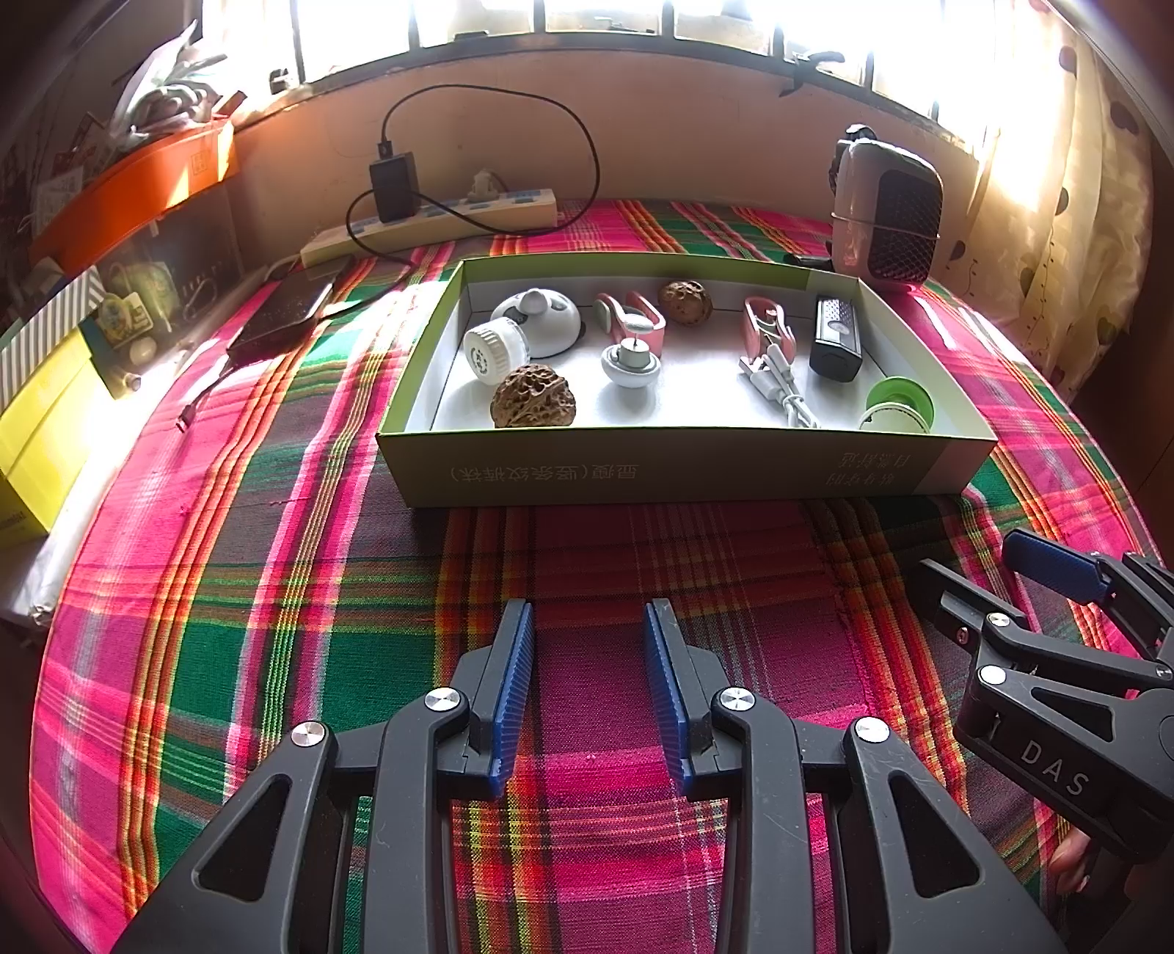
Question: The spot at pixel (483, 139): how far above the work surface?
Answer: Approximately 3 inches

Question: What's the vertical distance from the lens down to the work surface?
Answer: Approximately 5 inches

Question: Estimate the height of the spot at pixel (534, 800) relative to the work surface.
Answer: Approximately 0 inches

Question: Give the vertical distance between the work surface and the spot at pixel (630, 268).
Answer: Approximately 1 inch

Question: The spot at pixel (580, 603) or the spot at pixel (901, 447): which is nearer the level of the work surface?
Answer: The spot at pixel (580, 603)

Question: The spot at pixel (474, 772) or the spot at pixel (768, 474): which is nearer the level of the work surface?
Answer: The spot at pixel (768, 474)

